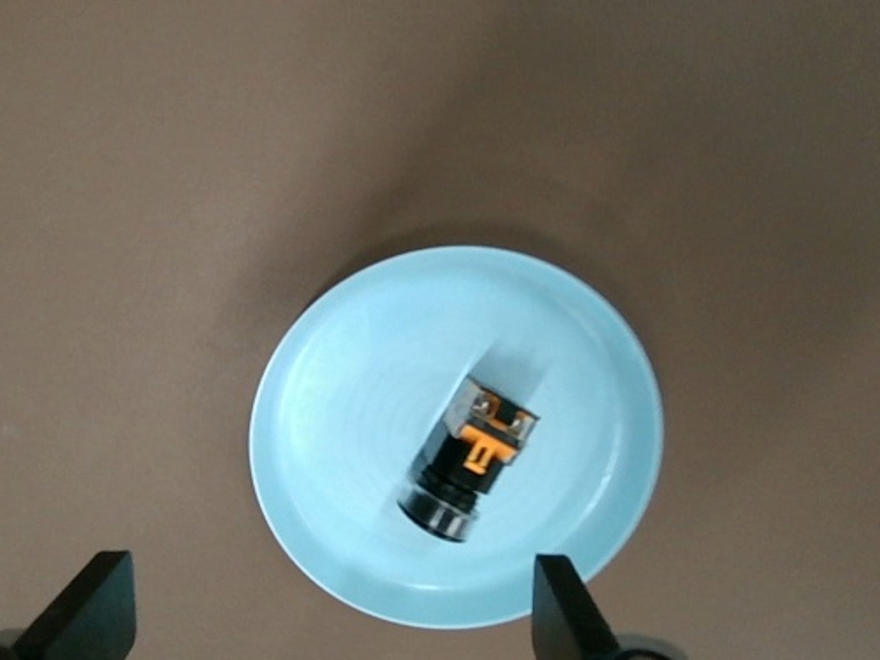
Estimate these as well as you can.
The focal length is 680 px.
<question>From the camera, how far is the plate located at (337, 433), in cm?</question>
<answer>The depth is 31.4cm.</answer>
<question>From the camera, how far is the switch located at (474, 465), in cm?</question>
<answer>The depth is 28.3cm.</answer>
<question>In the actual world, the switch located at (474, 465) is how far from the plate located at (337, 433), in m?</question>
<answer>Roughly 0.067m.</answer>
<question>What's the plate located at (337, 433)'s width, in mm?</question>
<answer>roughly 184mm</answer>
